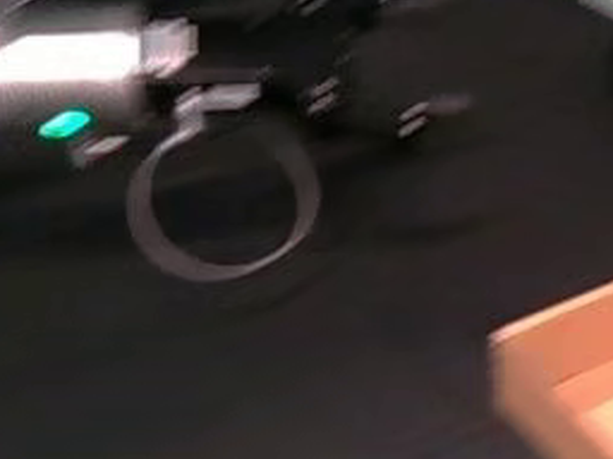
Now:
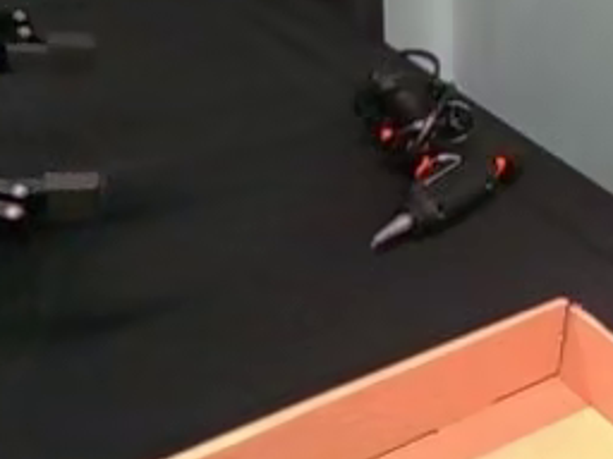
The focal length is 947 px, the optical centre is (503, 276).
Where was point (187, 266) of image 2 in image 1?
[497, 191]
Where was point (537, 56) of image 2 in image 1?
out of view
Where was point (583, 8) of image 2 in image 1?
out of view
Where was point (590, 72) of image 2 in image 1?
out of view
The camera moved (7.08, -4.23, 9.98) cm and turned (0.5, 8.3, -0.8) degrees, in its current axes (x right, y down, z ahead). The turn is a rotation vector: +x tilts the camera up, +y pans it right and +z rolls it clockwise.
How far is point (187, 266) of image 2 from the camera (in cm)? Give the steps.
In image 1: (497, 191)
Lens distortion: small
Corrected for the turn = (497, 191) rotated by (-0.5, -8.3, 0.8) degrees = (360, 197)
Shift in x = 360 - 187 = 173 px
Pixels from centre = 360 - 503 = -143 px
Depth = (focal length * move right - pixels from centre * move ahead) / shift = (947 * 7.08 - (-143) * 9.98) / 173 = (6704.76 - (-1427.14)) / 173 = 8131.9 / 173 = 47.0 cm
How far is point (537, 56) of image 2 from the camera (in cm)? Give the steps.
In image 1: out of view, so can't triangulate
Estimated depth ≈ 103.6 cm
